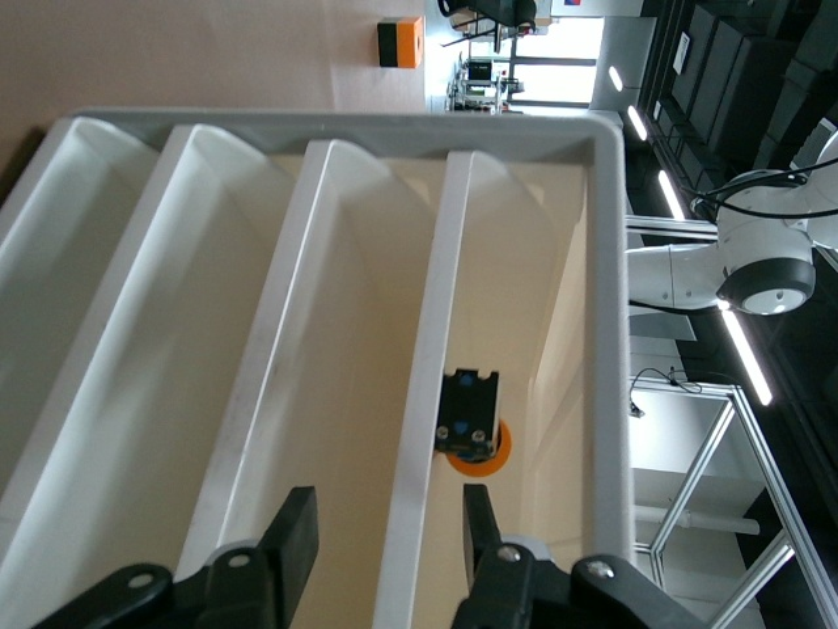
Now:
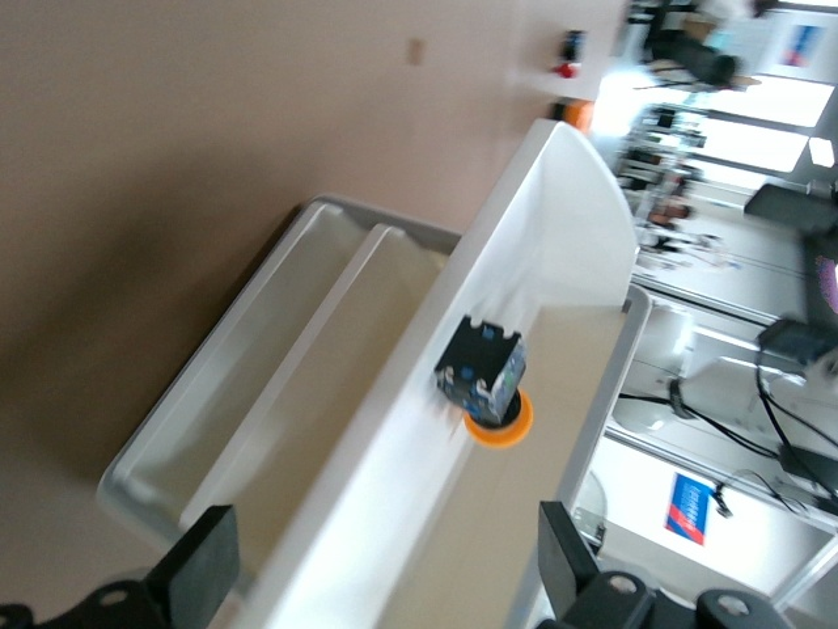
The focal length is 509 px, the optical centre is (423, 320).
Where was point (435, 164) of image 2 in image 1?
[255, 87]
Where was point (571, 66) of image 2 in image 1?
out of view
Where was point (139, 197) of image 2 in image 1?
out of view
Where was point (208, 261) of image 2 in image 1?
out of view
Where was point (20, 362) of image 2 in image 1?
out of view
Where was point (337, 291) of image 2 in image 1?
[133, 239]
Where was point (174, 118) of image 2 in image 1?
out of view
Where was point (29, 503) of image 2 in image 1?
out of view
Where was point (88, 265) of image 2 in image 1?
out of view
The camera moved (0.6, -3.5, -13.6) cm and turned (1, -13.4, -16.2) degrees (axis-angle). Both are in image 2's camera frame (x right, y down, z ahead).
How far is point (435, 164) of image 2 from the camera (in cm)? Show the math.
Same point in image 1: (255, 87)
Lens distortion: small
Without the rotation = (255, 87) rotated by (-1, 13.4, 16.2) degrees = (445, 85)
Shift in y = 85 − 164 = -79 px
Pixels from centre = 85 − 320 = -235 px
Depth = (focal length × move down − pixels from centre × move ahead) ÷ shift = (509 × (-3.5) − (-235) × (-13.6)) ÷ (-79) = (-1781.5 − 3196) ÷ (-79) = -4977.5 ÷ (-79) = 63.0 cm
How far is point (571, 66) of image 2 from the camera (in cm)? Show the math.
Same point in image 1: out of view, so can't triangulate
Depth by eye ≈ 91.8 cm
